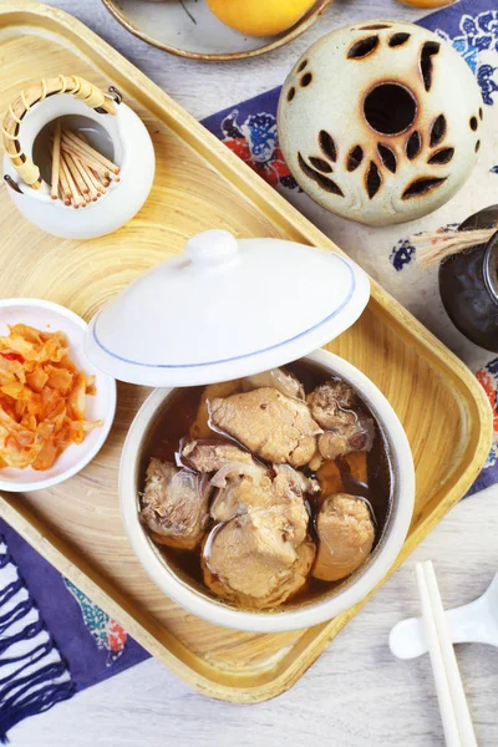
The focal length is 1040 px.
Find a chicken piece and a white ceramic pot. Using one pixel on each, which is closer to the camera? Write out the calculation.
Chicken piece: pixel (268, 425), depth ≈ 45.4 cm
White ceramic pot: pixel (228, 342), depth ≈ 39.8 cm
Compare the depths: 39.8 < 45.4
Closer: white ceramic pot
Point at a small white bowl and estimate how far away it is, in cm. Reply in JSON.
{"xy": [310, 609], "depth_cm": 43.7}
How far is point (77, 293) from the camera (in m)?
0.51
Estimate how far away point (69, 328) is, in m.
0.51
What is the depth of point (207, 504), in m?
0.46
